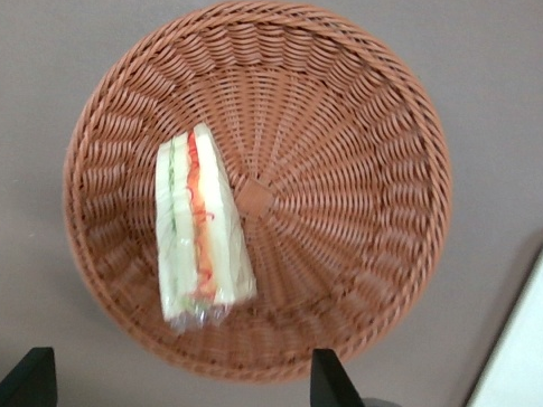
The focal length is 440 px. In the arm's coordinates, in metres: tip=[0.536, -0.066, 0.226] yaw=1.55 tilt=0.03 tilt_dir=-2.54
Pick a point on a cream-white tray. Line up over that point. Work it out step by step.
Cream-white tray: pixel (534, 378)
Where the gripper would land: (202, 275)
Gap right in the image ≈ 0.304 m
Gap up in the image ≈ -0.138 m
Image right, in the arm's axes = (cos(yaw), sin(yaw)) = (cos(1.55), sin(1.55)) = (0.021, 1.000)
Image up, in the arm's axes = (-sin(yaw), cos(yaw)) = (-1.000, 0.021)
Move = gap right · image right + gap up · image up = 0.304 · (0.021, 1.000) + (-0.138) · (-1.000, 0.021) = (0.144, 0.301) m
Goal = tip + move = (0.536, -0.066) + (0.144, 0.301) = (0.680, 0.235) m
Length of the move = √(0.144² + 0.301²) = 0.334 m
Lined up before moving (within 0.02 m)? 0.334 ≥ 0.02, so no
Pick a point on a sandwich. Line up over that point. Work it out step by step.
Sandwich: pixel (197, 227)
Where the gripper would land: (202, 275)
Gap right in the image ≈ -0.004 m
Gap up in the image ≈ 0.027 m
Image right, in the arm's axes = (cos(yaw), sin(yaw)) = (cos(1.55), sin(1.55)) = (0.021, 1.000)
Image up, in the arm's axes = (-sin(yaw), cos(yaw)) = (-1.000, 0.021)
Move = gap right · image right + gap up · image up = -0.004 · (0.021, 1.000) + 0.027 · (-1.000, 0.021) = (-0.027, -0.003) m
Goal = tip + move = (0.536, -0.066) + (-0.027, -0.003) = (0.509, -0.069) m
Length of the move = √((-0.027)² + (-0.003)²) = 0.027 m
Lined up before moving (within 0.02 m)? 0.027 ≥ 0.02, so no
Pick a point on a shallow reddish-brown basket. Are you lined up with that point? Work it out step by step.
Shallow reddish-brown basket: pixel (339, 110)
Where the gripper would land: (202, 275)
Gap right in the image ≈ 0.109 m
Gap up in the image ≈ 0.109 m
Image right, in the arm's axes = (cos(yaw), sin(yaw)) = (cos(1.55), sin(1.55)) = (0.021, 1.000)
Image up, in the arm's axes = (-sin(yaw), cos(yaw)) = (-1.000, 0.021)
Move = gap right · image right + gap up · image up = 0.109 · (0.021, 1.000) + 0.109 · (-1.000, 0.021) = (-0.107, 0.111) m
Goal = tip + move = (0.536, -0.066) + (-0.107, 0.111) = (0.429, 0.045) m
Length of the move = √((-0.107)² + 0.111²) = 0.154 m
Lined up (within 0.02 m)? 0.154 ≥ 0.02, so no
